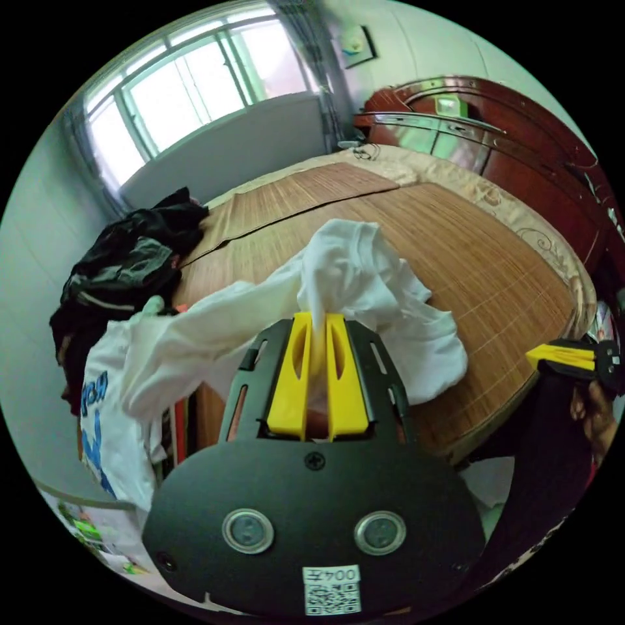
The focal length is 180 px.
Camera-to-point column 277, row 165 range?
About 154.5 centimetres.

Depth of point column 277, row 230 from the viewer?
It's about 58.5 centimetres away.

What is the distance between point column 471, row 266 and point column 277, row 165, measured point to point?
The distance is about 208.7 centimetres.

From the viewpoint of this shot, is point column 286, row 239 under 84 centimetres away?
yes

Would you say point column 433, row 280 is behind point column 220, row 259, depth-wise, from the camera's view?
no

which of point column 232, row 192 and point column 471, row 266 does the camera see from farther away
Point column 232, row 192 is farther.

